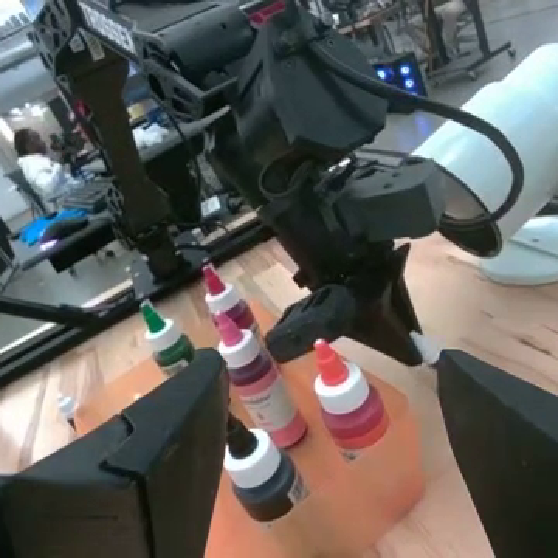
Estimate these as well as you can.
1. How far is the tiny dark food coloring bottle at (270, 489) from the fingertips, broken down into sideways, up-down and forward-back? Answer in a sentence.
For the jaws to reach the tiny dark food coloring bottle at (270, 489), they need to travel 19 mm to the left, 126 mm down and 101 mm forward.
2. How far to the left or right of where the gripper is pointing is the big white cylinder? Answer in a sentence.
Seen from the wrist camera, the big white cylinder is offset from the fingertips by 184 mm to the right.
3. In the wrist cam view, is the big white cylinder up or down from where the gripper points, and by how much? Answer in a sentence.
The vertical component of the big white cylinder's offset from the gripper axis, in the wrist image, is 53 mm up.
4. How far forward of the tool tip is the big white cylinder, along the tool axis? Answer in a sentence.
Only counting the approach direction, the big white cylinder is forward of the fingertip plane by 296 mm.
